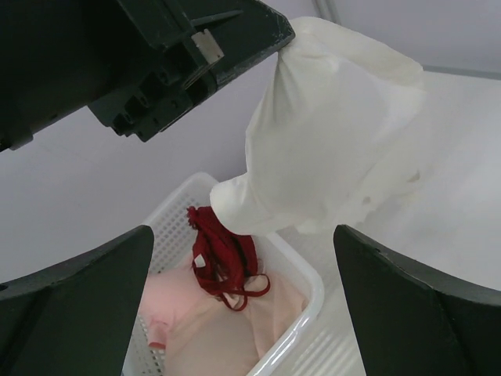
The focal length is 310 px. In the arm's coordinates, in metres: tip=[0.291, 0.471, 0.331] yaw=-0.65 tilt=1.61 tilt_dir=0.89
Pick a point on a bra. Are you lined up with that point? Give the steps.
Bra: pixel (329, 133)
Spot straight below the gripper: (242, 232)
Offset right in the image ≈ 0.051 m
Offset up in the image ≈ 0.055 m
Image right, in the arm's axes = (cos(yaw), sin(yaw)) = (cos(-0.65), sin(-0.65)) = (0.796, -0.605)
Image up, in the arm's axes = (-sin(yaw), cos(yaw)) = (0.605, 0.796)
Move = offset right × image right + offset up × image up = 0.051 × (0.796, -0.605) + 0.055 × (0.605, 0.796) = (0.074, 0.013) m
Goal = tip + move = (0.291, 0.471) + (0.074, 0.013) = (0.365, 0.484) m
Length of the move = √(0.074² + 0.013²) = 0.075 m
Lined up (within 0.02 m)? 0.075 ≥ 0.02, so no
